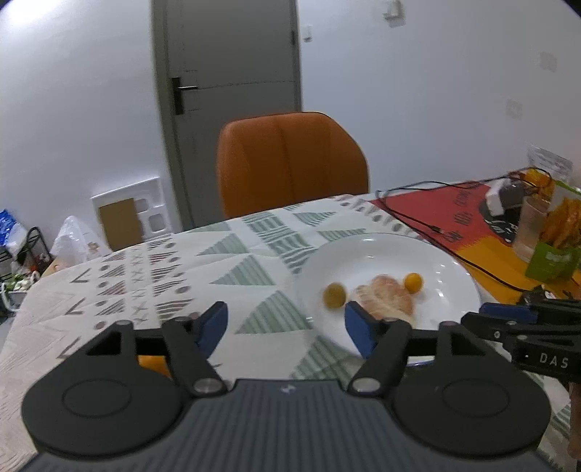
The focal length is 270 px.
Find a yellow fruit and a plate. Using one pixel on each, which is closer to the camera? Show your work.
Yellow fruit: pixel (333, 295), depth ≈ 27.0 cm
Plate: pixel (349, 261), depth ≈ 33.6 cm
Depths: 27.0 < 33.6
Answer: yellow fruit
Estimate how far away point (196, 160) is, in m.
1.519
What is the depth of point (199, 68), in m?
1.257
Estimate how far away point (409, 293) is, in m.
0.297
